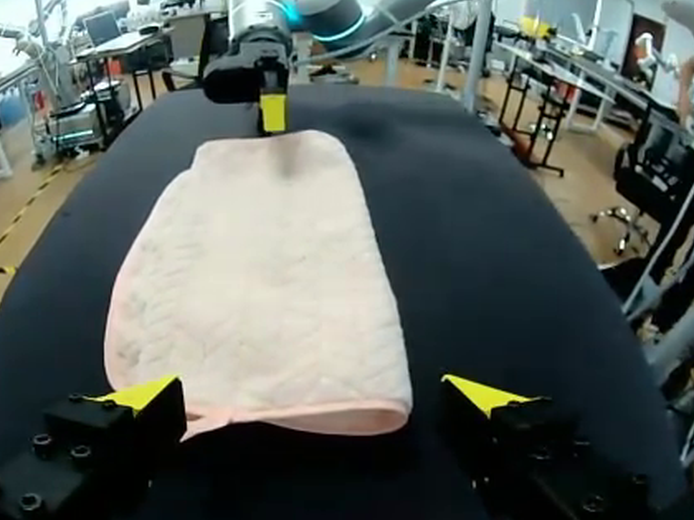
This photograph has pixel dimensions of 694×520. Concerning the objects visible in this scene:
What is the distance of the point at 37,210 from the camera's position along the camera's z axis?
1.319 meters

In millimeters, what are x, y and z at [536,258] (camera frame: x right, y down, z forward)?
(208, 0, 344)

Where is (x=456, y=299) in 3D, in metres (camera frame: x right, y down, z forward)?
(0.096, 0.035, 0.295)

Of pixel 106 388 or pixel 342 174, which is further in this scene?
pixel 342 174

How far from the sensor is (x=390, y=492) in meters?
0.180

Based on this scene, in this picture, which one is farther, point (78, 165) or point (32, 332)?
point (78, 165)

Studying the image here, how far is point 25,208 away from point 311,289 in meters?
2.061

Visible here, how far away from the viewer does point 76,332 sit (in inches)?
8.80

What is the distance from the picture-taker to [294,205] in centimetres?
33.2

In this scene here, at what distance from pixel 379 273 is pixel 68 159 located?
7.846 feet

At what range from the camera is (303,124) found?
1.703 ft

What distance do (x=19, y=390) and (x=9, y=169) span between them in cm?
253.7

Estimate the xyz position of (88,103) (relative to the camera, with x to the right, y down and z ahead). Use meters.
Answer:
(-1.660, -1.031, 1.653)

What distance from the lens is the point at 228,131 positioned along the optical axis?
0.489 meters

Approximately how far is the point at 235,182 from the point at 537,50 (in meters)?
2.211

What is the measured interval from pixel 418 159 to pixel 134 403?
45.6 cm

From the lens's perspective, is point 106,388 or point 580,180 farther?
point 580,180

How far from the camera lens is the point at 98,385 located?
7.75 inches

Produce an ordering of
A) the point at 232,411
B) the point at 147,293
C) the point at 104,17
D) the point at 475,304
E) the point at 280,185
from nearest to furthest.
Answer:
the point at 232,411, the point at 147,293, the point at 475,304, the point at 280,185, the point at 104,17

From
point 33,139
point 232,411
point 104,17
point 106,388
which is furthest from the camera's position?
point 33,139

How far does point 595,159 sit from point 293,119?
303.2 cm

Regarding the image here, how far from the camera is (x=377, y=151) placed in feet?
1.544

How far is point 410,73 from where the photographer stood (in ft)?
10.267
